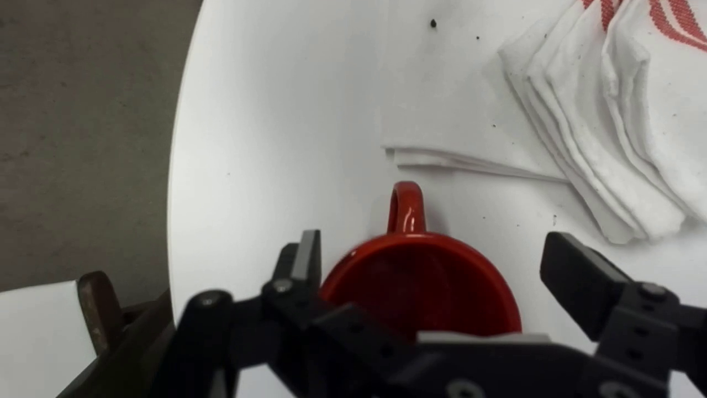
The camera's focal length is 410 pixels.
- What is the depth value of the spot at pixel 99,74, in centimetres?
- 98.8 cm
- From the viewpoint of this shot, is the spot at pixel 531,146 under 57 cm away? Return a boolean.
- true
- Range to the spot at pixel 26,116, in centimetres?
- 98.1 cm
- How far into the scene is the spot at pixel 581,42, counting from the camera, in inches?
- 8.5 in
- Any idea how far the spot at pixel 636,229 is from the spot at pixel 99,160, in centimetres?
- 109.0 cm
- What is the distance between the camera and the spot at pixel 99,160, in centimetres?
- 98.6 cm
